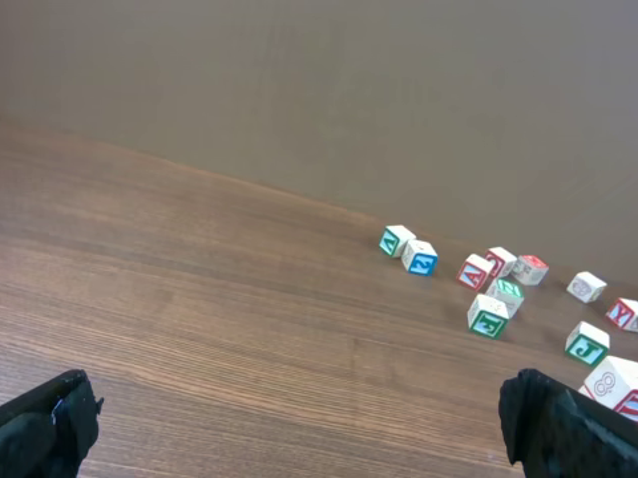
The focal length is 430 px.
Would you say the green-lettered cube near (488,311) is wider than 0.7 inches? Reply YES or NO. YES
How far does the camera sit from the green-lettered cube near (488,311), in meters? 0.439 meters
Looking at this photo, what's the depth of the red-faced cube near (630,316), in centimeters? 53.8 centimeters
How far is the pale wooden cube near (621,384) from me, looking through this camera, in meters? 0.287 meters
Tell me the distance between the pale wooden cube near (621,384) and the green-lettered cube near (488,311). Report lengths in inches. 6.1 inches
